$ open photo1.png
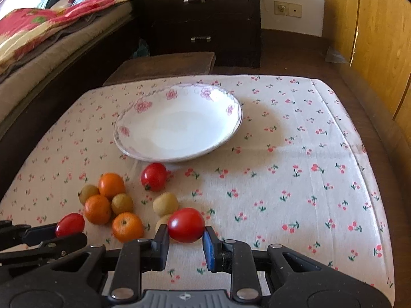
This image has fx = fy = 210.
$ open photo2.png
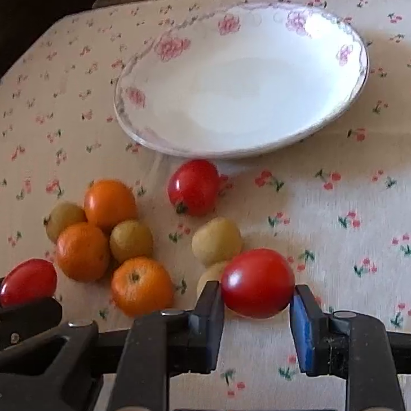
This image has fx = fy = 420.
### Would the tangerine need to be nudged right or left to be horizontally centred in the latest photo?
right

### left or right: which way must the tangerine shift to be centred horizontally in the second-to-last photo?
right

